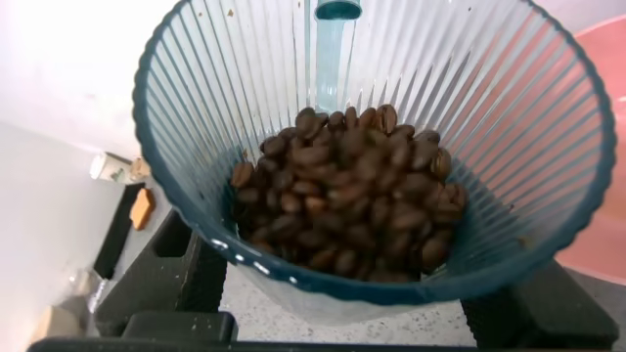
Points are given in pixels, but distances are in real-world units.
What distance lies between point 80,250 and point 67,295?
14.3 cm

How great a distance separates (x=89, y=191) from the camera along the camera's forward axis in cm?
108.8

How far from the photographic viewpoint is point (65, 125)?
0.825 metres

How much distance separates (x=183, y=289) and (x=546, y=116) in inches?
4.04

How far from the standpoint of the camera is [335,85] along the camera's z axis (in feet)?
0.458

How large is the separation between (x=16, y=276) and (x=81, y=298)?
187mm

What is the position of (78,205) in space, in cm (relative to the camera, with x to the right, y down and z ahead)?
(-77.2, 10.5, 105.8)

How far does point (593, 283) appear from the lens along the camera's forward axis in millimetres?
204

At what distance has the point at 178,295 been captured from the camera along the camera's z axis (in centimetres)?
6.9

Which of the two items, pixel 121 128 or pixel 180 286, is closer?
pixel 180 286

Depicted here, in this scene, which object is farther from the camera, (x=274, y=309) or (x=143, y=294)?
(x=274, y=309)

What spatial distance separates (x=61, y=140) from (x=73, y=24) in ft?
2.428

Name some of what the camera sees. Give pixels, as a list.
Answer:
- cup [196, 147]
- solid [348, 191]

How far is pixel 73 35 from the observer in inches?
17.09

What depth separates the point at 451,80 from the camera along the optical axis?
0.115 metres

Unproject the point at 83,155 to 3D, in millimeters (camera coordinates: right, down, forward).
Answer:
(-763, -64, 1069)

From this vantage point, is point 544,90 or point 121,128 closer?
point 544,90

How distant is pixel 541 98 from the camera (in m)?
0.087
